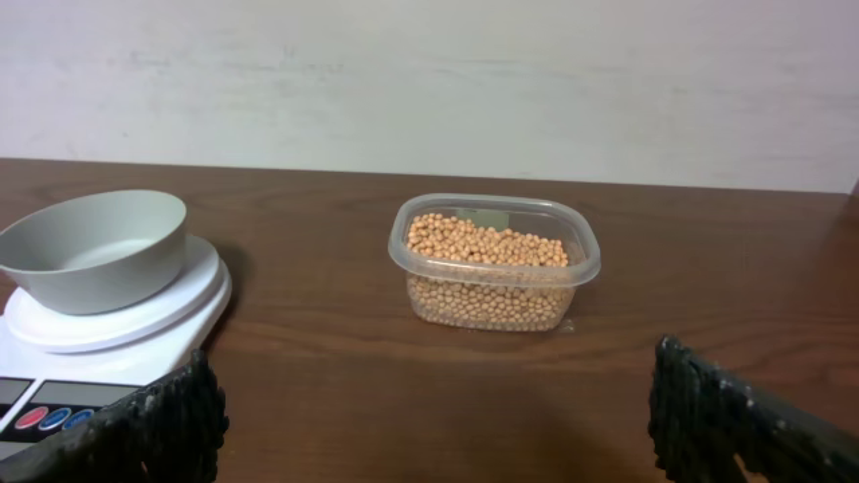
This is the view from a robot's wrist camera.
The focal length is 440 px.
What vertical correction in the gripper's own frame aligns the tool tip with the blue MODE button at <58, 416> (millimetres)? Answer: 132 down
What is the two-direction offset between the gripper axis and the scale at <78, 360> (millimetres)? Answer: 233 left; 123 down
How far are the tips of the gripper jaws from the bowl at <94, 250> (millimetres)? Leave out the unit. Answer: 383
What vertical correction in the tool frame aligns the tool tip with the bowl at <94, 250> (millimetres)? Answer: 87 down
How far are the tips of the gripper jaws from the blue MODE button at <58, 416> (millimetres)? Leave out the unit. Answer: 282
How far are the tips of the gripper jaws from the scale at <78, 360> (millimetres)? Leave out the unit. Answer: 306
